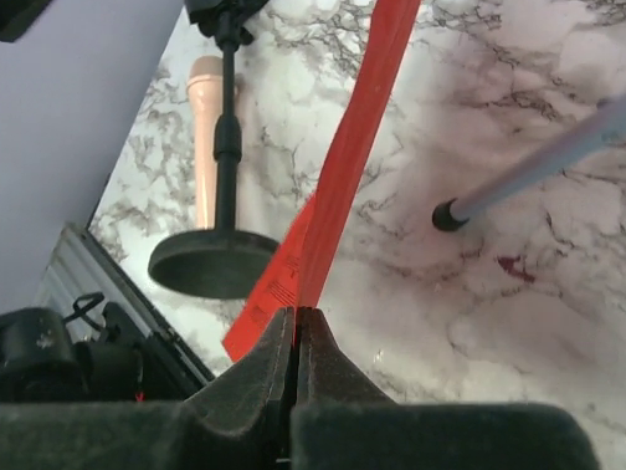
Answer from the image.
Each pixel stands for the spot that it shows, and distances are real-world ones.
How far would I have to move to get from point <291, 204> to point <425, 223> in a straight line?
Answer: about 131 mm
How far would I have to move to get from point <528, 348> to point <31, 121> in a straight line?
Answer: about 618 mm
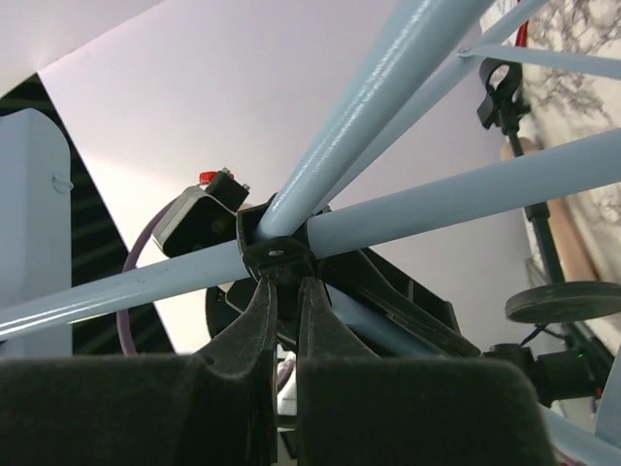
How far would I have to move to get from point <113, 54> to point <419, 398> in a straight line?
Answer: about 1021 mm
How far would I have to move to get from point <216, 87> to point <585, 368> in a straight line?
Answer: about 812 mm
